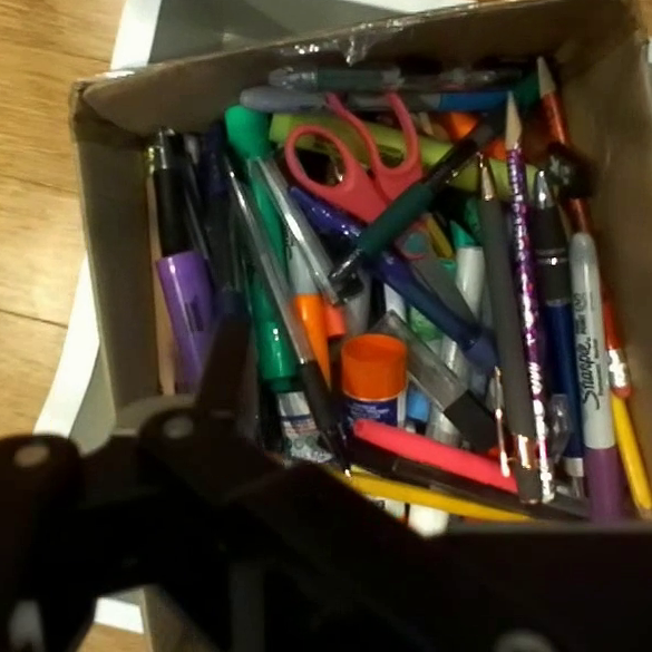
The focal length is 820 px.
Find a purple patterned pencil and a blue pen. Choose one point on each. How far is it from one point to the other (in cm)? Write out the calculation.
Purple patterned pencil: at (513, 113), depth ≈ 32.9 cm
Blue pen: at (547, 230), depth ≈ 32.0 cm
Gap in the image plane ≈ 4.9 cm
Depth gap = 32.9 − 32.0 = 0.9 cm
Distance = √(gap in the image plane² + depth gap²) = √(4.9² + 0.9²) = 5.0 cm
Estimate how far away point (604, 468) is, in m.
0.327
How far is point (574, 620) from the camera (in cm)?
8.1
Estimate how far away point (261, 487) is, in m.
0.095
